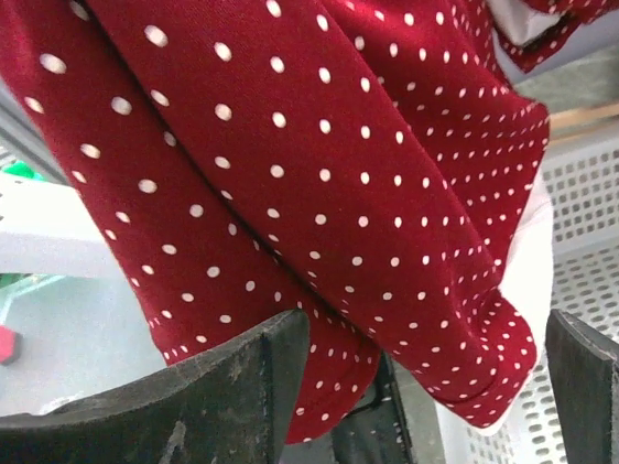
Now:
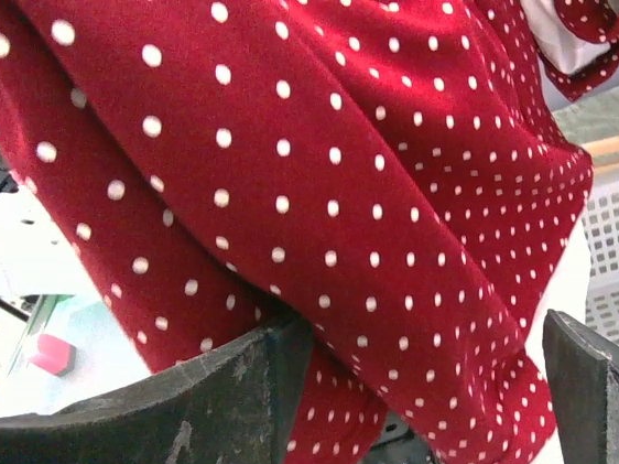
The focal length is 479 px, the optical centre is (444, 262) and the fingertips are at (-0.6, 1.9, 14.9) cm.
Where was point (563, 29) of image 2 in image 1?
[515, 1]
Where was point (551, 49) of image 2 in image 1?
[503, 20]
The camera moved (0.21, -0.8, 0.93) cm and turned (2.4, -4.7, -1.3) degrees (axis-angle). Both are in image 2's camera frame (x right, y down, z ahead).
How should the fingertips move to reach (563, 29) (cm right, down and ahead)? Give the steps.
In image 1: (515, 1)
Lens distortion: small
Corrected for the turn = (515, 1) rotated by (-2.4, 4.7, 1.3) degrees = (559, 25)
Disparity in x = 559 − 563 = -4 px, too small to triangulate
Depth by eye ≈ 25.9 cm
Right of the camera = (x − centre x) × depth ÷ focal length = (563 − 444) × 25.9 ÷ 479 = 6.4 cm
Down from the camera = (y − centre y) × depth ÷ focal length = (29 − 262) × 25.9 ÷ 479 = -12.6 cm
From the fingertips = (right, down, depth) − fingertips = (6.4, -12.6, 25.9) − (-0.6, 1.9, 14.9) = (7.0, -14.5, 11.0) cm
Is that point where the fingertips would close? no
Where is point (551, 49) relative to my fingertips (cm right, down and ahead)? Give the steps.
In image 1: (503, 20)
Lens distortion: small
Corrected for the turn = (503, 20) rotated by (-2.4, 4.7, 1.3) degrees = (547, 43)
Disparity in y = 43 − 49 = -6 px, too small to triangulate
Depth by eye ≈ 27.3 cm
Right of the camera = (x − centre x) × depth ÷ focal length = (551 − 444) × 27.3 ÷ 479 = 6.1 cm
Down from the camera = (y − centre y) × depth ÷ focal length = (49 − 262) × 27.3 ÷ 479 = -12.1 cm
From the fingertips = (right, down, depth) − fingertips = (6.1, -12.1, 27.3) − (-0.6, 1.9, 14.9) = (6.7, -14.0, 12.4) cm
Is that point where the fingertips would close? no
